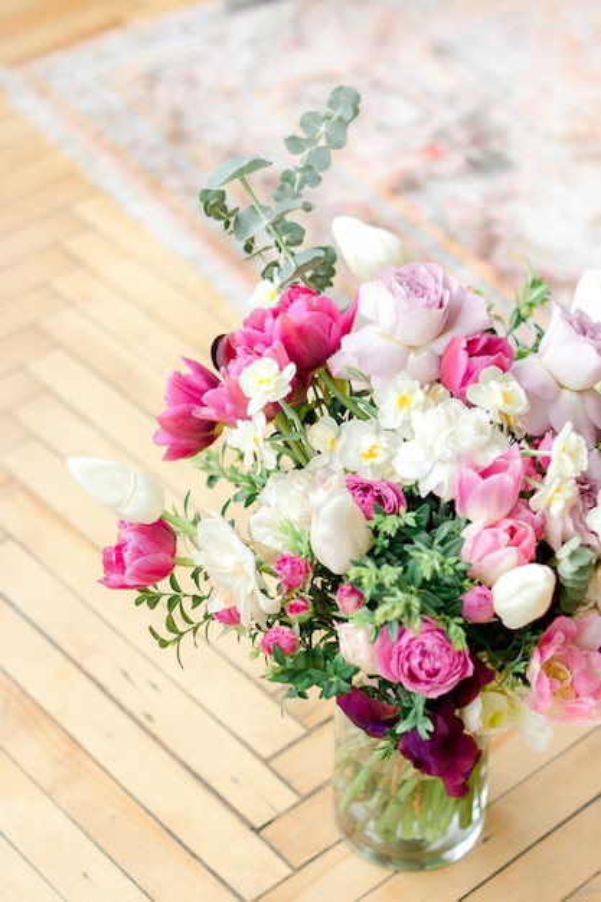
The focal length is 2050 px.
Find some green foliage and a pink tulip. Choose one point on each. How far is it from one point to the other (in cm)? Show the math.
Green foliage: pixel (286, 198), depth ~ 142.5 cm
Pink tulip: pixel (186, 414), depth ~ 136.1 cm
Offset across the image ~ 16.5 cm
Depth offset = 142.5 - 136.1 = 6.4 cm
Distance = sqrt(offset across the image**2 + depth offset**2) = sqrt(16.5**2 + 6.4**2) = 17.7 cm
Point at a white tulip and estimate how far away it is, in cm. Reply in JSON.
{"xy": [337, 526], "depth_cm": 127.3}
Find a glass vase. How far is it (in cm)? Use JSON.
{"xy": [401, 806], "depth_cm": 158.9}
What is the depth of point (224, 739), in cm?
181.0
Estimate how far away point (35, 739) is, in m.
1.825
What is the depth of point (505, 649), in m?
1.348
